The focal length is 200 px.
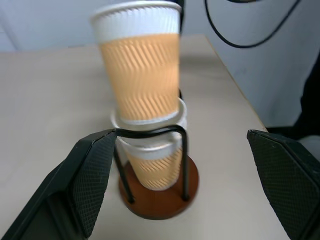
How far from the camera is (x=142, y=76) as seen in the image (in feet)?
0.476

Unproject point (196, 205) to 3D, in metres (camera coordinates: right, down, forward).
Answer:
(0.044, 0.101, 0.231)

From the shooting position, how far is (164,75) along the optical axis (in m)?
0.152

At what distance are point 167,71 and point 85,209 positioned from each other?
4.47 inches

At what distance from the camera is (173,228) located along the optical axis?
0.706ft

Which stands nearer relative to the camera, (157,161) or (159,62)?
(159,62)

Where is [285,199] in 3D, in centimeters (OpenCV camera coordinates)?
(4.7, 3.0, 7.2)

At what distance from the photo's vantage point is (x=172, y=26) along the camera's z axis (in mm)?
141

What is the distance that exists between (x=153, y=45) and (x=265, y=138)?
0.095 metres

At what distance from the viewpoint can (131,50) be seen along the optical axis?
5.29 inches

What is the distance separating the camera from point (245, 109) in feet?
1.145

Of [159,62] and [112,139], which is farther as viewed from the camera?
[159,62]

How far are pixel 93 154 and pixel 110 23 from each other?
95 mm

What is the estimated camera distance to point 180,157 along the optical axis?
0.205 metres

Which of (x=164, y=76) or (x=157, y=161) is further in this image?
(x=157, y=161)

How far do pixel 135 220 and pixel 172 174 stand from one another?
7.1 centimetres

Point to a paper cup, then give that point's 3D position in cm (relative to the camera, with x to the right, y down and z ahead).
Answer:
(152, 165), at (-0.7, 4.4, 19.5)

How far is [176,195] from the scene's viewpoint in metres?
0.225
